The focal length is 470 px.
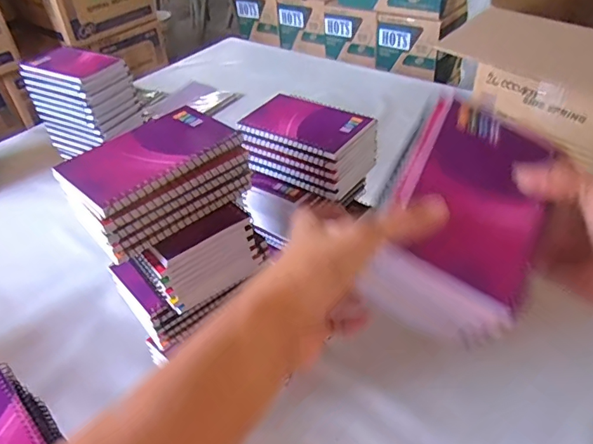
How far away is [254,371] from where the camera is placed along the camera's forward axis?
0.678 feet

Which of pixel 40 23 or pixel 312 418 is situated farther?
pixel 40 23

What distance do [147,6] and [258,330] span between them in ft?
6.007

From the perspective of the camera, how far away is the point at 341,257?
9.14 inches

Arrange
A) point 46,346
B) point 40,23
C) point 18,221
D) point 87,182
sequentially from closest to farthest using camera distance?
point 87,182
point 46,346
point 18,221
point 40,23

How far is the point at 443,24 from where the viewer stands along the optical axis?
5.410ft

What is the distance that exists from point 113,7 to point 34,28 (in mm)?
277

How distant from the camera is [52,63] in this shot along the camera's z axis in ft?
2.192

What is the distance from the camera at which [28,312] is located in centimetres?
68.5

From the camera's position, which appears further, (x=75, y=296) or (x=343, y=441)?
(x=75, y=296)

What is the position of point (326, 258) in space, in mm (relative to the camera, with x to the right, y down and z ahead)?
(14, 18, 229)

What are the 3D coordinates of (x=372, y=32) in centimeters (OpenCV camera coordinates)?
(28.5, -71.1, 176.1)

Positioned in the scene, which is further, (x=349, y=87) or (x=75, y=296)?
(x=349, y=87)

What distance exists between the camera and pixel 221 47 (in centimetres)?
133.6

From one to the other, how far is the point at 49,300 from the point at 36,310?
0.072 feet

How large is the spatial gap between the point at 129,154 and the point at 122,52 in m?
1.595

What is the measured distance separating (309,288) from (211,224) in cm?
19.0

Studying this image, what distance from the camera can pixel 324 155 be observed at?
0.465 m

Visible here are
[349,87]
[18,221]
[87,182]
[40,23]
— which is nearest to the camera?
[87,182]

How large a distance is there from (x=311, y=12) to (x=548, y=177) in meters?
1.790

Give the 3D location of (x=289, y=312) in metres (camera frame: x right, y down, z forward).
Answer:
(-0.003, 0.043, 0.221)

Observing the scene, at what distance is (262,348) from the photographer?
21.1 centimetres

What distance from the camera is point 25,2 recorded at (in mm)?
1562
